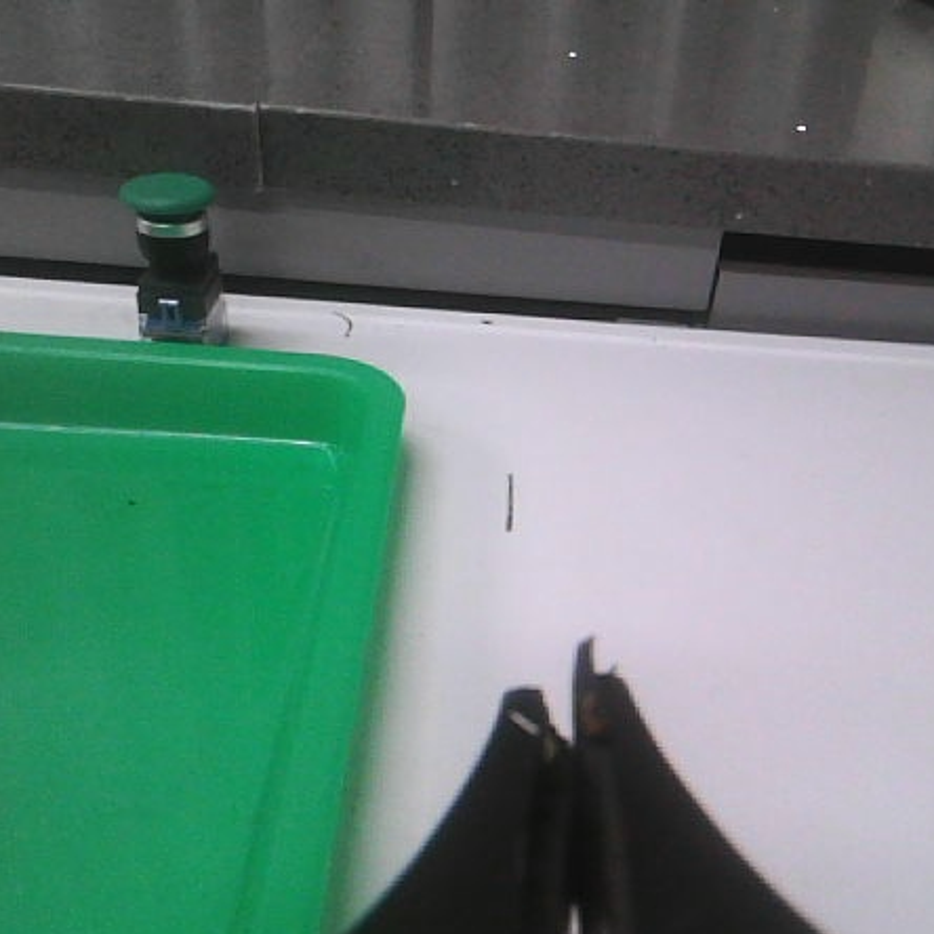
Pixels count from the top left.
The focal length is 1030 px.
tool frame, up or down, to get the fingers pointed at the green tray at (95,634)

Down.

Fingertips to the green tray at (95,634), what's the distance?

24.3 cm.

